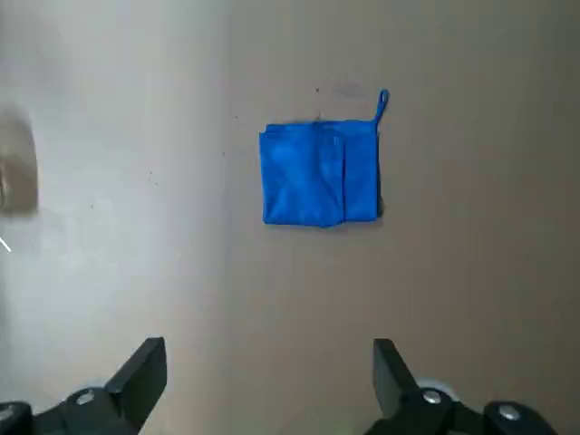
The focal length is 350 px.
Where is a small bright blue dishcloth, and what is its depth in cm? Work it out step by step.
Location: (321, 181)
Endpoints: (260, 158), (378, 158)
Size in the image = 378 − 260 = 118 px
True size ≈ 17.0 cm
Distance from the camera = focal length × true size ÷ size in the image = 350 × 17.0 ÷ 118 = 50.4 cm
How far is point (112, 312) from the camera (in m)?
0.574
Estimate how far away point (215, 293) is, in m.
0.560
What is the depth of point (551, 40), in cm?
47.0
